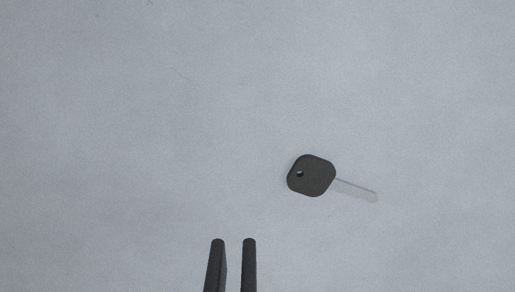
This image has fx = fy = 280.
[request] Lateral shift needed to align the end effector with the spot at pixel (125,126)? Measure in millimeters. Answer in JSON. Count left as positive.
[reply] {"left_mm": 54}
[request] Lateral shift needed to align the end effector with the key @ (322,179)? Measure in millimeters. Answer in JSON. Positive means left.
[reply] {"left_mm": -45}
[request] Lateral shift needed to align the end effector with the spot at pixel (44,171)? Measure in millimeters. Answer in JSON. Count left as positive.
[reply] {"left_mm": 102}
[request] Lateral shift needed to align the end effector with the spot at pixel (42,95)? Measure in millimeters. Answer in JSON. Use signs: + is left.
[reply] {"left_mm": 88}
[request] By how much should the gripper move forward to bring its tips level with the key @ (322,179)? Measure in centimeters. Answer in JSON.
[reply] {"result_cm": 3.9}
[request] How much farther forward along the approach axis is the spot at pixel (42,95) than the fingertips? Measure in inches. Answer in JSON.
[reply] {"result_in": 1.6}
